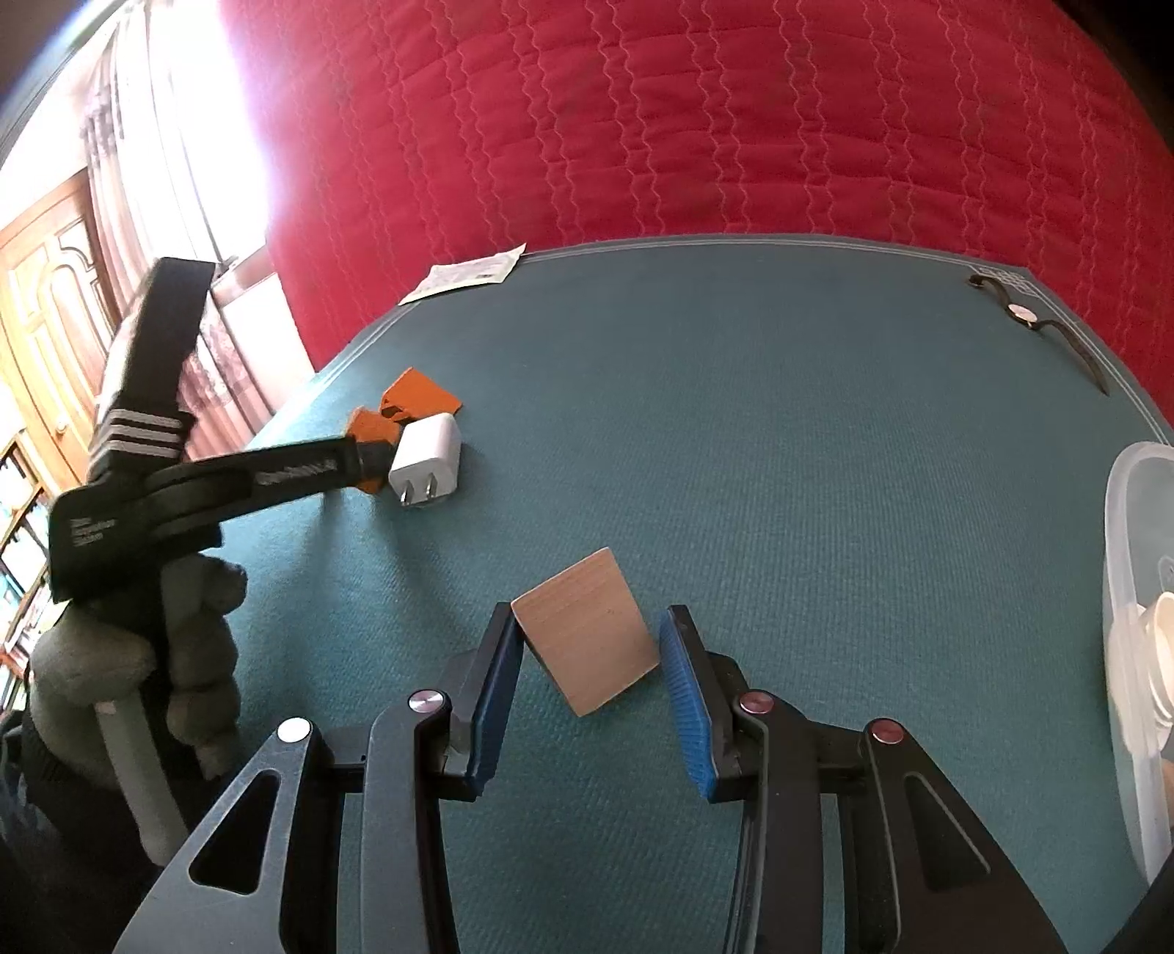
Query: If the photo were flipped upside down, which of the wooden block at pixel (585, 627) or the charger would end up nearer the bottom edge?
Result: the charger
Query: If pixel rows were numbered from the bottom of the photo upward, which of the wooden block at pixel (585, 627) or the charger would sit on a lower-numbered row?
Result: the wooden block
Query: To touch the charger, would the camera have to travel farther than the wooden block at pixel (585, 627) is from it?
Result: yes
